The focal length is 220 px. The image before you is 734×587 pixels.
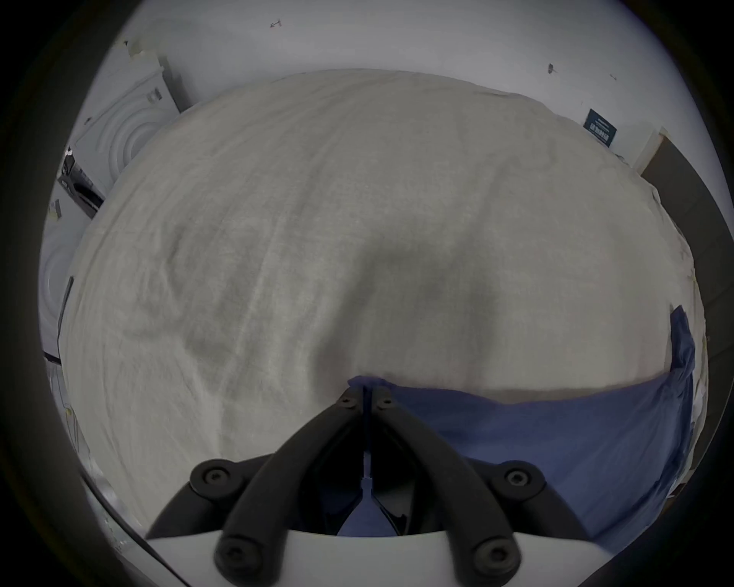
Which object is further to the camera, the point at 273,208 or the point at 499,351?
the point at 273,208

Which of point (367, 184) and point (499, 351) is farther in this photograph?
point (367, 184)

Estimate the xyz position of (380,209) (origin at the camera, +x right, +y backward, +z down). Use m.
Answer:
(0.009, -0.149, -0.061)

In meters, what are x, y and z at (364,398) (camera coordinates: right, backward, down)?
(-0.002, -0.097, 0.051)

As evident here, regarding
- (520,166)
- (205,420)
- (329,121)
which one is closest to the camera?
(205,420)

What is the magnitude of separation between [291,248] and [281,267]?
16 mm

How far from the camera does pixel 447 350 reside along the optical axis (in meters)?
0.11

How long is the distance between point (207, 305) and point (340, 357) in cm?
10.4

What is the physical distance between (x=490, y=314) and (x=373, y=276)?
0.248 ft

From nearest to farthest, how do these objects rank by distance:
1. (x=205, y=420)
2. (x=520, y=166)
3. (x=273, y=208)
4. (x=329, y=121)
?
(x=205, y=420)
(x=273, y=208)
(x=520, y=166)
(x=329, y=121)

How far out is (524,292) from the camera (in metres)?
0.12

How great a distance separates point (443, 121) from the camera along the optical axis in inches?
8.44

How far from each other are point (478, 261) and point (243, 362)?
16.2 centimetres

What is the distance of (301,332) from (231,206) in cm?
14.1

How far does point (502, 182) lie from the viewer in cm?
16.3

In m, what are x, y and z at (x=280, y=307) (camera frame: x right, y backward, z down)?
(-0.053, -0.125, 0.008)

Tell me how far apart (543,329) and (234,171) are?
31.8cm

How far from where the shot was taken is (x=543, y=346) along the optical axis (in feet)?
0.36

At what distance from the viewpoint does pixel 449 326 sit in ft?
0.38

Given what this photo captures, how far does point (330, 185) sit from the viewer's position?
0.16 m

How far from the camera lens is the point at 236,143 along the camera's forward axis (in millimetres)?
218

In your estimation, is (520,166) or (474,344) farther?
(520,166)

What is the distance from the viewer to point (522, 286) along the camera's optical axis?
0.12 m
